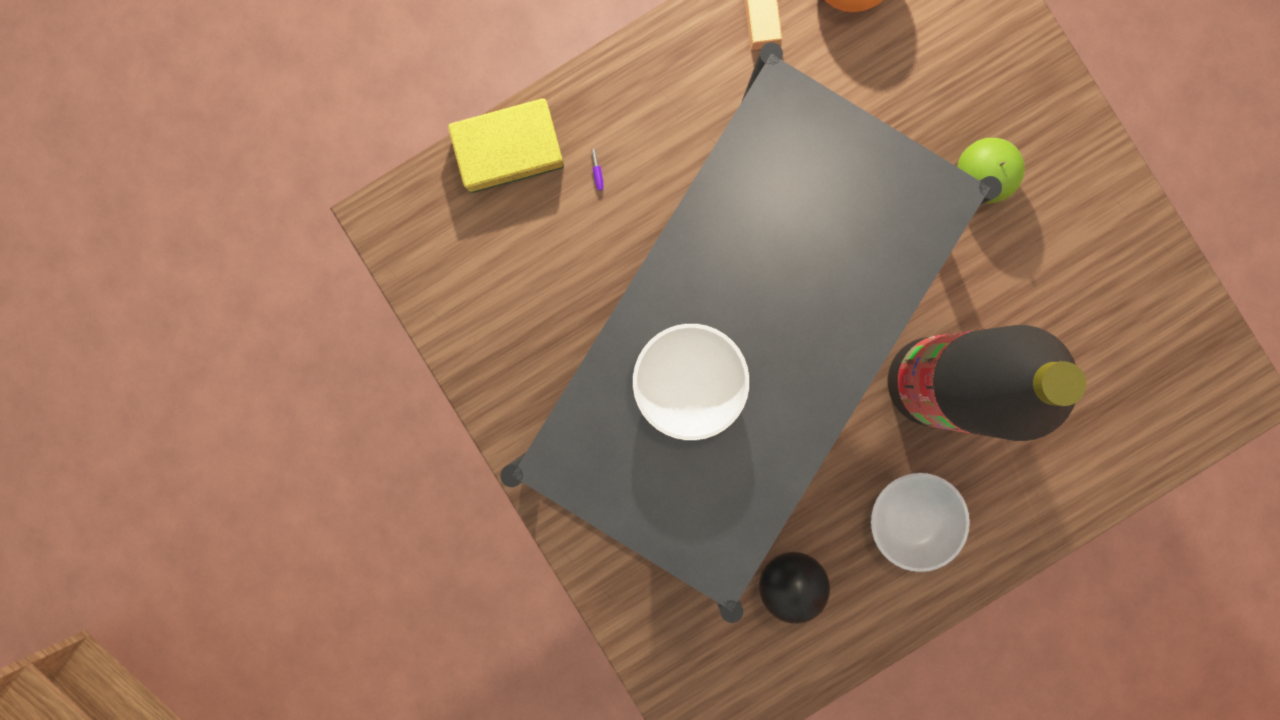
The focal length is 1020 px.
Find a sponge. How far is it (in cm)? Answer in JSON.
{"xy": [506, 146], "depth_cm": 97.1}
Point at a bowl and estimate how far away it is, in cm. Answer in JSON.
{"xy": [920, 522], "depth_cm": 99.4}
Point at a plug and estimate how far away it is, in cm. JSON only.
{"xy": [597, 172], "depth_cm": 99.5}
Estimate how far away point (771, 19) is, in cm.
98.2
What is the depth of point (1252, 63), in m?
1.785
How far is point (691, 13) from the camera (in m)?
1.006
